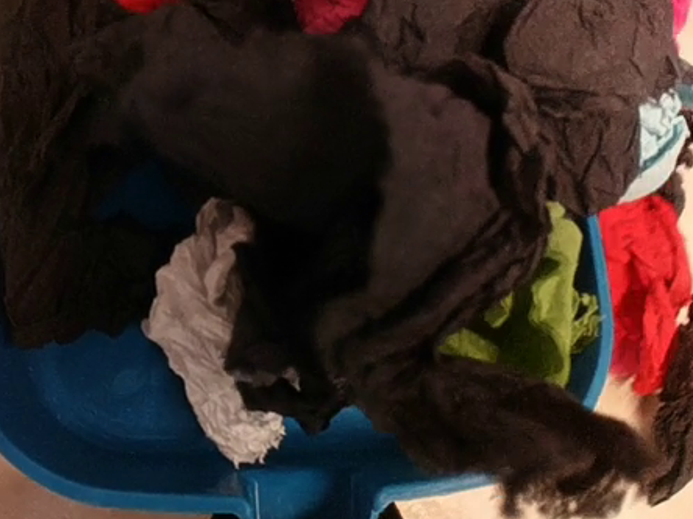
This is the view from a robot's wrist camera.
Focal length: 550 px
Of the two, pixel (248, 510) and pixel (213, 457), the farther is pixel (213, 457).
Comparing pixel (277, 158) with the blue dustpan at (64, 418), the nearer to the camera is pixel (277, 158).
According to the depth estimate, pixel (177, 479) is 0.079 m from the camera.
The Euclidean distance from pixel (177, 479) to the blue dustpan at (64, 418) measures 0.031 m.
